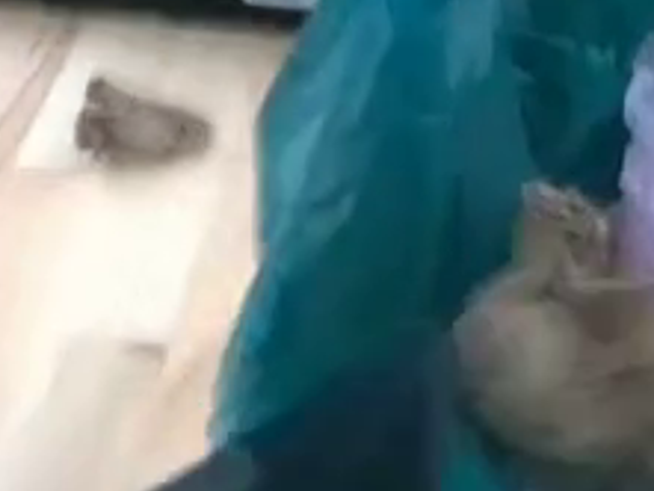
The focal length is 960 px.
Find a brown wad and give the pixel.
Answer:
[581,362]

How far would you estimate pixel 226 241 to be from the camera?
41.6 centimetres

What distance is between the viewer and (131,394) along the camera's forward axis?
1.250 feet

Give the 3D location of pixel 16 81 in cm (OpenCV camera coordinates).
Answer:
(-13.9, -7.7, 47.8)

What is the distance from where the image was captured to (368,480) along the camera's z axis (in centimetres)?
8.2

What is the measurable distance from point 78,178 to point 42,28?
99 mm

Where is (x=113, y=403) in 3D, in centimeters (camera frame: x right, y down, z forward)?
(-7.5, 5.7, 37.9)

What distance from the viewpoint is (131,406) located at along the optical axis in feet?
1.240

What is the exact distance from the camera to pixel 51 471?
0.368m

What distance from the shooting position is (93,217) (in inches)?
16.87

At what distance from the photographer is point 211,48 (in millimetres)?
480

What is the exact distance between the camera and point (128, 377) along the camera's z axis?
385 millimetres

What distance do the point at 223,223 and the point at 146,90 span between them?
8.8cm
